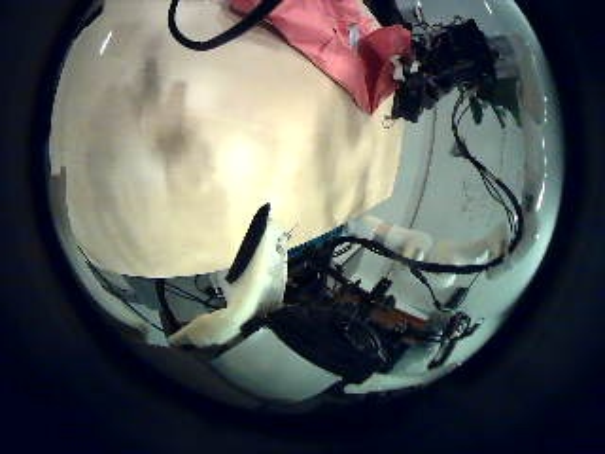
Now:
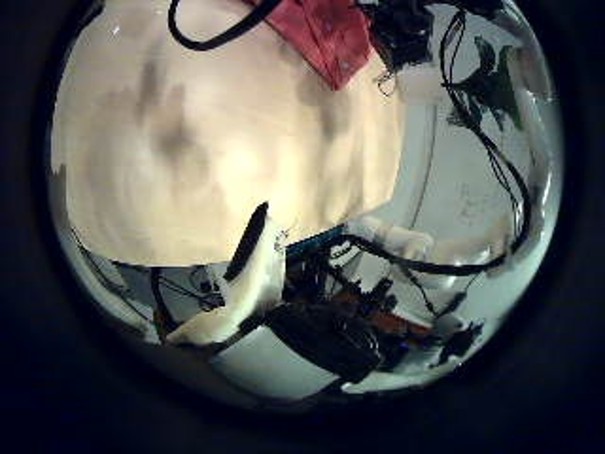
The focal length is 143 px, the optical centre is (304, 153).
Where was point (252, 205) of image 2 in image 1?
[254, 206]
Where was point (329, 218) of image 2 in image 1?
[331, 219]
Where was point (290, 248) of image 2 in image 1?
[292, 250]
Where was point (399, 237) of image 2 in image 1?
[399, 236]
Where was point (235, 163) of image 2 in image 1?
[234, 170]
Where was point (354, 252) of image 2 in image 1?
[354, 249]
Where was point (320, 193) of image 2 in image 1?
[320, 196]
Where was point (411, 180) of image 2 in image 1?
[411, 178]
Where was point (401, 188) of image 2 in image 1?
[401, 185]
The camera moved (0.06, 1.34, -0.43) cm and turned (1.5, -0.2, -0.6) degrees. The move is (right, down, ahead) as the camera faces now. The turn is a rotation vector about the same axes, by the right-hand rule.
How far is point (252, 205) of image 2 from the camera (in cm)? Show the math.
Match in image 1: (254, 206)
Lens distortion: small
Corrected for the turn = (254, 206) rotated by (-1.5, 0.2, 0.6) degrees = (253, 210)
Parallax in y = 210 − 205 = 5 px, too small to triangulate
Estimated depth ≈ 21.5 cm
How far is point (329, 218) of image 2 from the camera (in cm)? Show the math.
Match in image 1: (331, 219)
Lens distortion: small
Corrected for the turn = (331, 219) rotated by (-1.5, 0.2, 0.6) degrees = (331, 224)
Parallax in y = 224 − 218 = 6 px, too small to triangulate
Estimated depth ≈ 35.9 cm
